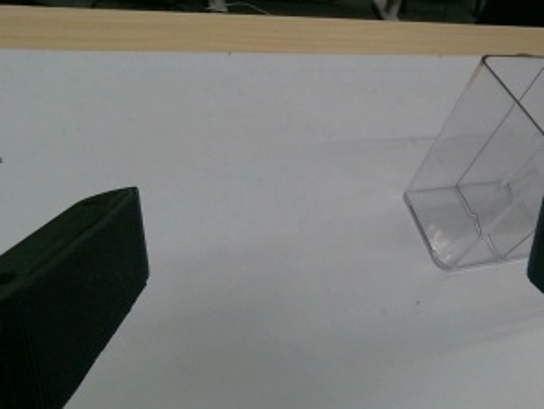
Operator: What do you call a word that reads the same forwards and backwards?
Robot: A palindrome
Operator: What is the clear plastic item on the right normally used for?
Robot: Holding or storing small items
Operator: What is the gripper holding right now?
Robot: Nothing
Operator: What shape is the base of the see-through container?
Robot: Rectangular with rounded corners
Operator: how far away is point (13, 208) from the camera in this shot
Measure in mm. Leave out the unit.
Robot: 220
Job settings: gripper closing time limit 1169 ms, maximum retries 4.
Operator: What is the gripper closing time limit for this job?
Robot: The gripper closing time limit is 1169 ms.
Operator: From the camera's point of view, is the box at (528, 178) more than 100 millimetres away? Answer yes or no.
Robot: Yes
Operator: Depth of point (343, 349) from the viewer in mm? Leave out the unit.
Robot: 190
